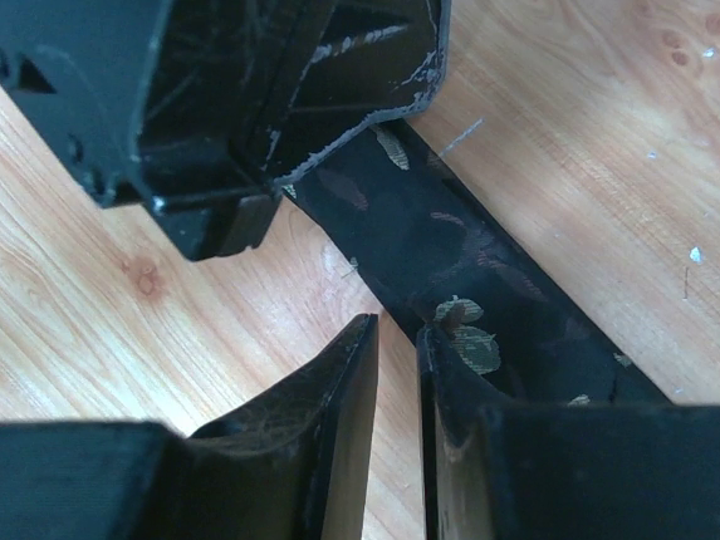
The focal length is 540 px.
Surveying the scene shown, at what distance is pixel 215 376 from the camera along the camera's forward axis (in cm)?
17.5

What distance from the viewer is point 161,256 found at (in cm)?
17.6

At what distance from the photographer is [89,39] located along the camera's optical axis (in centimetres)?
5.4

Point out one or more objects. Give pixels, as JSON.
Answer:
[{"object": "tie", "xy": [480, 268]}]

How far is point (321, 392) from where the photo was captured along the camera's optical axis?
95 mm

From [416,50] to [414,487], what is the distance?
0.12 m

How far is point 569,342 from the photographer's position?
14.0cm

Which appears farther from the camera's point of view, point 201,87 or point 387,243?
point 387,243

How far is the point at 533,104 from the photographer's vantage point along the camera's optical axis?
14.0 centimetres

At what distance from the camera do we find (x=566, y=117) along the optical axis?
13.8cm

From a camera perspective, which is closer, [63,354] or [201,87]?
[201,87]

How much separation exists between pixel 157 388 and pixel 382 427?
75 mm

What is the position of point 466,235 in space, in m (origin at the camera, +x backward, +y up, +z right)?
(-0.145, 0.009, 0.029)

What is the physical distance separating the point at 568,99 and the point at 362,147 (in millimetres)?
57

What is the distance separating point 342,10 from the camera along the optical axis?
3.57 inches

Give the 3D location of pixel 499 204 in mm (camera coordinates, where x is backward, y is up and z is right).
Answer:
(-145, 18, 39)

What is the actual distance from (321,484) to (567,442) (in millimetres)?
51

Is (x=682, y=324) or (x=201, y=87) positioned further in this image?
(x=682, y=324)
